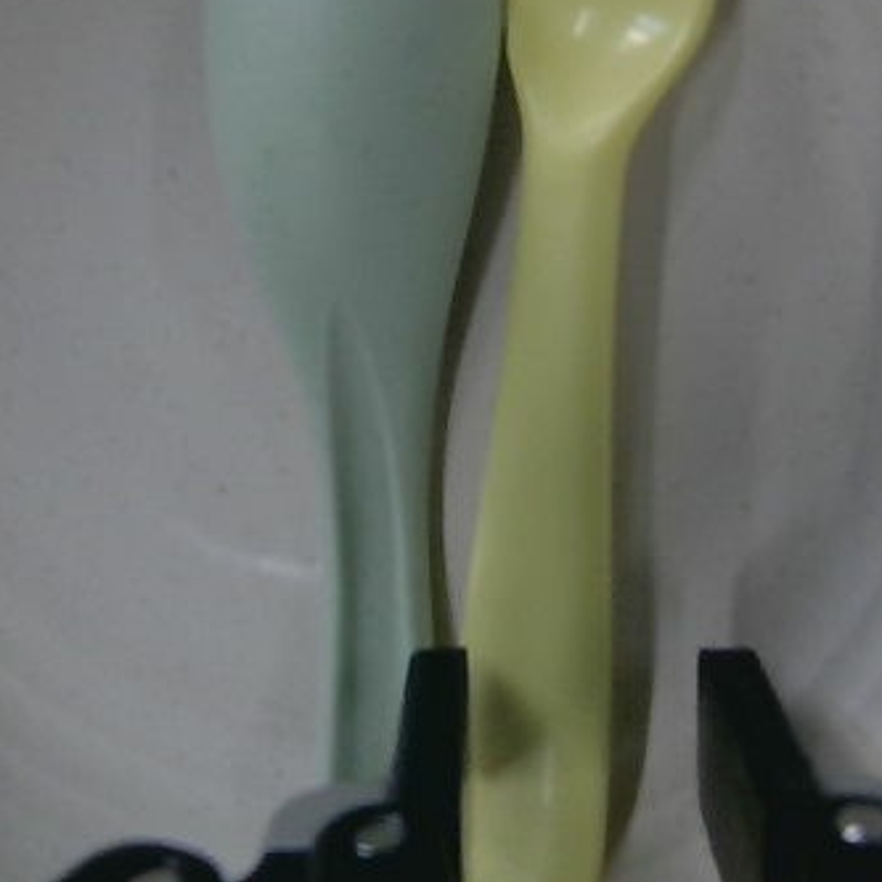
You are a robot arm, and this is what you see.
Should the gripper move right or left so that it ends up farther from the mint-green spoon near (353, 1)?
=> Right.
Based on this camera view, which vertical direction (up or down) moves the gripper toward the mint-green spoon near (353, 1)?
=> Up.
